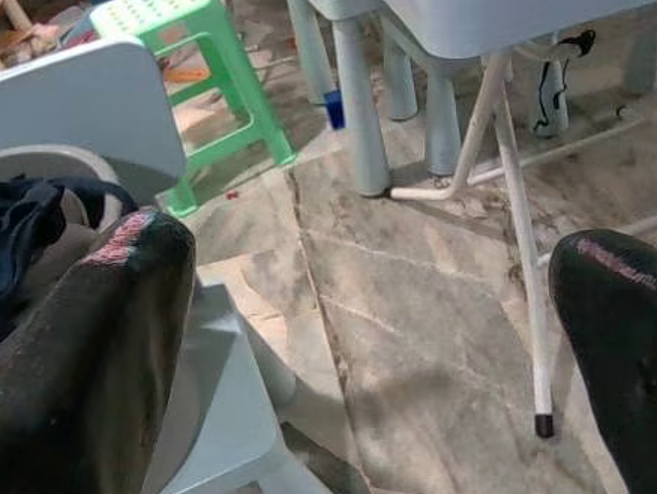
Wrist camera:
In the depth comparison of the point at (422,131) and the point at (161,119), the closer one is the point at (161,119).
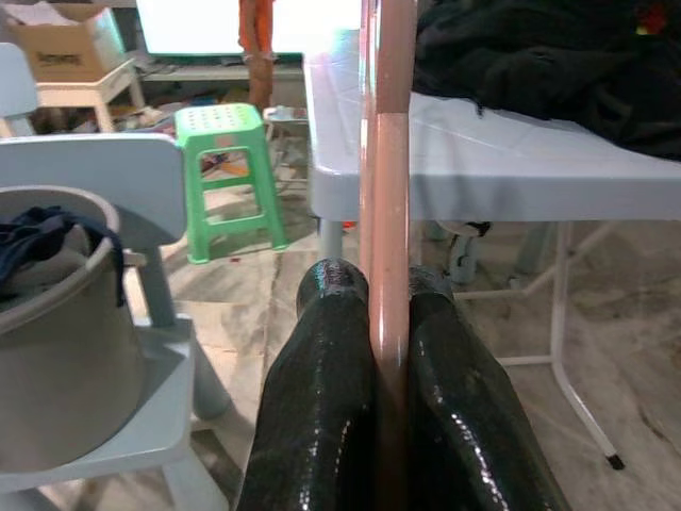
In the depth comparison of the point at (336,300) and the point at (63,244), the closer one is the point at (336,300).
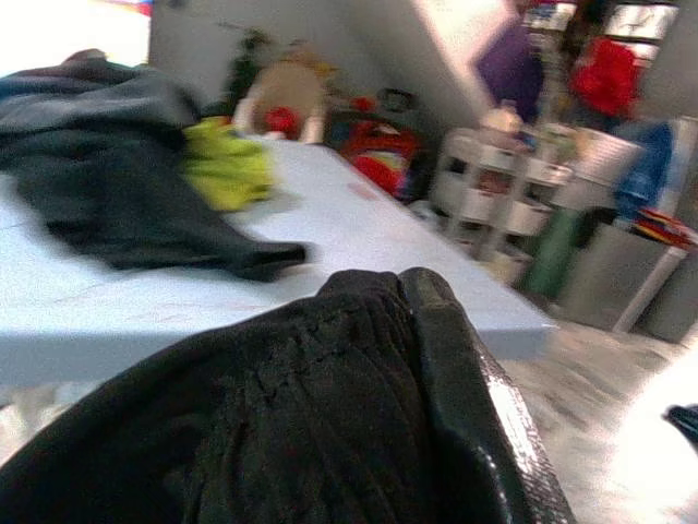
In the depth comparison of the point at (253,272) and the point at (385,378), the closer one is the point at (385,378).
